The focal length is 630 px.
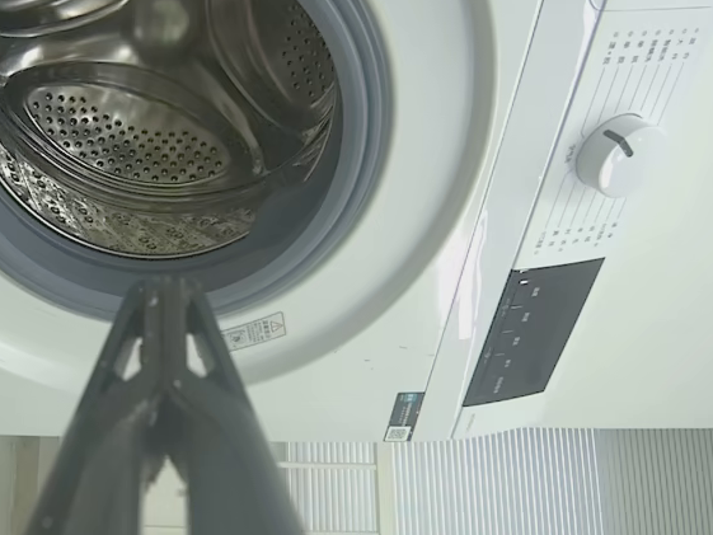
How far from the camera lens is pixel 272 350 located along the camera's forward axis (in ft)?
1.876

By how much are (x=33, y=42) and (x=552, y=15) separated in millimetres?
599

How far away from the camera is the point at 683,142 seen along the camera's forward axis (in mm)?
559

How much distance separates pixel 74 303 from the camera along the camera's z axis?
1.653 ft

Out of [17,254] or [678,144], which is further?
[678,144]

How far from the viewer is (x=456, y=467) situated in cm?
194.9

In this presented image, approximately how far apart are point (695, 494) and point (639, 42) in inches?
70.57

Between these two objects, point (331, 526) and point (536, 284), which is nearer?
point (536, 284)

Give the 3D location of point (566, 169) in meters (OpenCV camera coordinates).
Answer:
(0.150, -0.073, 0.525)

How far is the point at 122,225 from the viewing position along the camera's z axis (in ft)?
1.785

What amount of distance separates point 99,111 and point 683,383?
29.04 inches

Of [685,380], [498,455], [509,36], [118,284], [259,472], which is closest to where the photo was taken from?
[259,472]

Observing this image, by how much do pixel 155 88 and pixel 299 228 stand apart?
1.311 ft

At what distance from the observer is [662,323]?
0.686 metres

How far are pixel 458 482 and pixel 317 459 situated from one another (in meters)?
0.404

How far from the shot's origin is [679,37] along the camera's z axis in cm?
49.0

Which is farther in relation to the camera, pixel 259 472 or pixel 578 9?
pixel 578 9

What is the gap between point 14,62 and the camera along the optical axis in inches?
28.50

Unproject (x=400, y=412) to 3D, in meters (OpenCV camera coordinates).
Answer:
(0.038, 0.138, 0.631)

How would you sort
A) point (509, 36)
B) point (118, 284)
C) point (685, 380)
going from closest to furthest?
point (509, 36) → point (118, 284) → point (685, 380)

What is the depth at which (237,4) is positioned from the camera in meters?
0.735

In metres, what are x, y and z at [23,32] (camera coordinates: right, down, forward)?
(-0.407, -0.298, 0.703)

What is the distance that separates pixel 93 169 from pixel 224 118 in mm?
195
